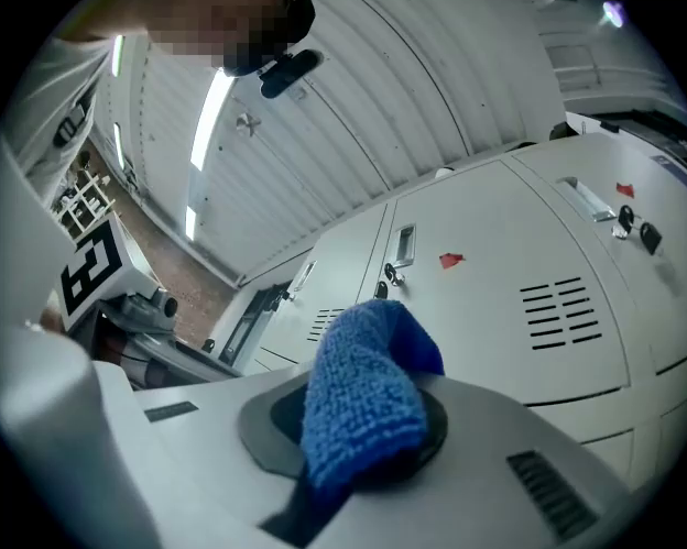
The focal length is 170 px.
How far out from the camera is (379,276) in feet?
0.85

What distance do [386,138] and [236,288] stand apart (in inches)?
166.44

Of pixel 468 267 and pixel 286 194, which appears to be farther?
pixel 286 194

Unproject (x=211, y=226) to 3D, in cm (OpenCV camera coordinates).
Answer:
(-244.6, -89.2, 257.6)

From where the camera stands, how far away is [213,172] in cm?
167.6

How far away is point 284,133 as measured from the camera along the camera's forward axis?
121.3cm

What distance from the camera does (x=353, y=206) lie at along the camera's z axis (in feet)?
5.45

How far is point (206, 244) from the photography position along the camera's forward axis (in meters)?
3.15

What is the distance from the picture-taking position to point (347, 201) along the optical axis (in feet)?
5.39

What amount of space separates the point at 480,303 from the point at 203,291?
456.5cm

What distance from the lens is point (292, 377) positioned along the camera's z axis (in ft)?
0.24

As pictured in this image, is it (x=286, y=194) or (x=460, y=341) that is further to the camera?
(x=286, y=194)

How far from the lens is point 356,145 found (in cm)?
118.4

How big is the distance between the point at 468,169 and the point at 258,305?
356.0 cm

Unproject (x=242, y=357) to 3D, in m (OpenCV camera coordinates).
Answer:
(-1.603, 1.310, 2.269)

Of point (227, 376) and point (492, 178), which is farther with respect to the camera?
point (492, 178)

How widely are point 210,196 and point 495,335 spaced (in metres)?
3.14
